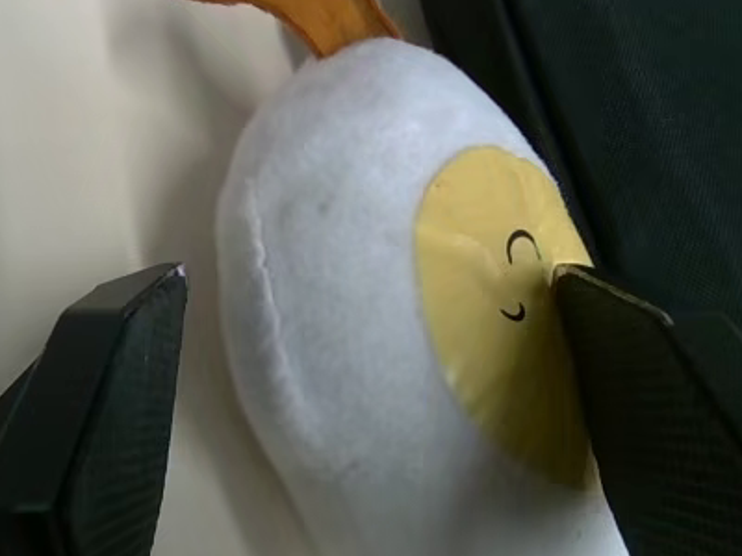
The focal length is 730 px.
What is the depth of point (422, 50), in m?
0.124
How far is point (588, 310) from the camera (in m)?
0.094
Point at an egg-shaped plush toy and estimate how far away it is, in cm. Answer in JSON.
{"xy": [397, 382], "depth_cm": 8.9}
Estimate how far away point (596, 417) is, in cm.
9.1
